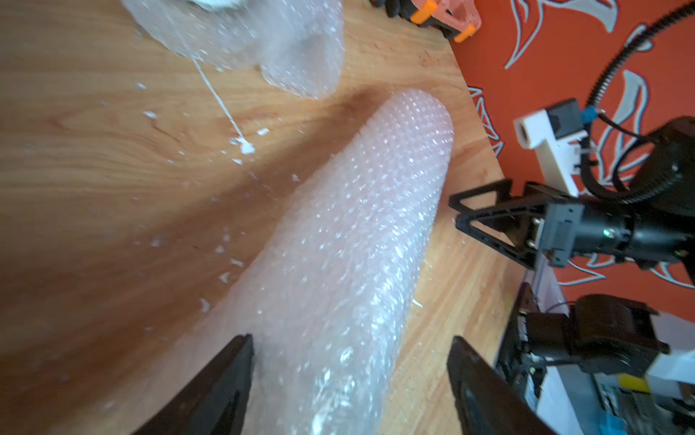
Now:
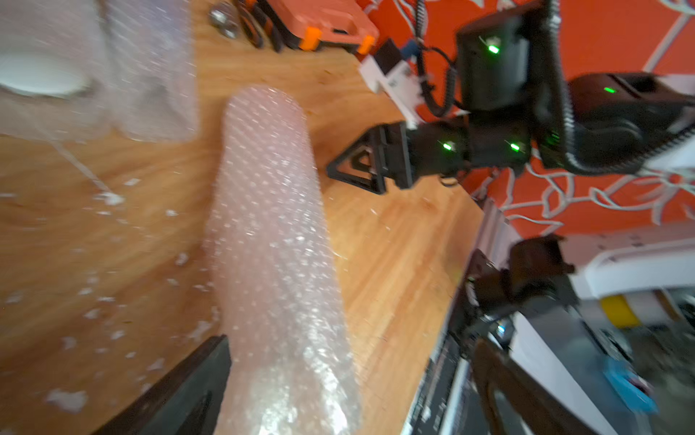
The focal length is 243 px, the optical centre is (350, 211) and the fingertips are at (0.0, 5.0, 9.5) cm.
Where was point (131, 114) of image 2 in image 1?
[279, 53]
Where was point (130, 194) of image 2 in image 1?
[261, 145]
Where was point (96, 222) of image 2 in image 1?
[231, 171]
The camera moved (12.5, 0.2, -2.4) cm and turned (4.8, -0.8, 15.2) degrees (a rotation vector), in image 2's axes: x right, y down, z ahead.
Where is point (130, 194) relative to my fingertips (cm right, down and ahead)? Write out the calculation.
Same point in image 1: (261, 145)
Lens distortion: small
Corrected for the turn = (261, 145) rotated by (-4.8, 0.8, -15.2) degrees = (255, 191)
Parallax in x = 255 - 130 = 125 px
Pixels from centre = 255 - 350 = -95 px
Depth = (focal length * move right - pixels from centre * move ahead) / parallax = (243 * 12.5 - (-95) * (-2.4)) / 125 = (3037.5 - 228) / 125 = 2809.5 / 125 = 22.5 cm
Right of the camera = (x - centre x) * depth / focal length = (130 - 350) * 22.5 / 243 = -20.4 cm
Down from the camera = (y - centre y) * depth / focal length = (194 - 211) * 22.5 / 243 = -1.6 cm
Offset = (right, down, depth) - fingertips = (-20.4, -1.6, 22.5) - (0.0, 5.0, 9.5) = (-20.4, -6.6, 13.0) cm
Would closing now pinch that exact spot? no
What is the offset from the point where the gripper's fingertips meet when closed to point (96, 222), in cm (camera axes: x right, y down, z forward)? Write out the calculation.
Same point in image 1: (231, 171)
Lens distortion: small
Corrected for the turn = (231, 171) rotated by (-4.8, 0.8, -15.2) degrees = (232, 223)
Parallax in x = 232 - 96 = 136 px
Pixels from centre = 232 - 350 = -118 px
Depth = (focal length * move right - pixels from centre * move ahead) / parallax = (243 * 12.5 - (-118) * (-2.4)) / 136 = (3037.5 - 283.2) / 136 = 2754.3 / 136 = 20.3 cm
Right of the camera = (x - centre x) * depth / focal length = (96 - 350) * 20.3 / 243 = -21.2 cm
Down from the camera = (y - centre y) * depth / focal length = (222 - 211) * 20.3 / 243 = 0.9 cm
Offset = (right, down, depth) - fingertips = (-21.2, 0.9, 20.3) - (0.0, 5.0, 9.5) = (-21.2, -4.1, 10.8) cm
Would closing now pinch that exact spot? no
